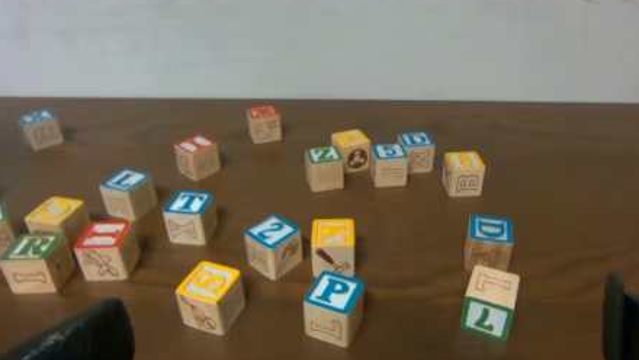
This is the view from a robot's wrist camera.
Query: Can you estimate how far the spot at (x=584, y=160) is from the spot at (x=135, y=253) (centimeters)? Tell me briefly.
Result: It's about 44.2cm.
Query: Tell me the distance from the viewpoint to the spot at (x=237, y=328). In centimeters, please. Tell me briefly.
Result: Roughly 31.2cm from the viewpoint.
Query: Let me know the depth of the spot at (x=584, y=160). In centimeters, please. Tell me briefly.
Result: About 48.1cm.
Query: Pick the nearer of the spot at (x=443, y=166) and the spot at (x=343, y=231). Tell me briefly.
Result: The spot at (x=343, y=231), it seems.
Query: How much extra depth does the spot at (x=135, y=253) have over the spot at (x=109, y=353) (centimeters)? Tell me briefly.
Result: 27.5cm behind.
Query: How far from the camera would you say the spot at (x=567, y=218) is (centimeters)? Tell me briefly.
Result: Its depth is about 39.7cm.
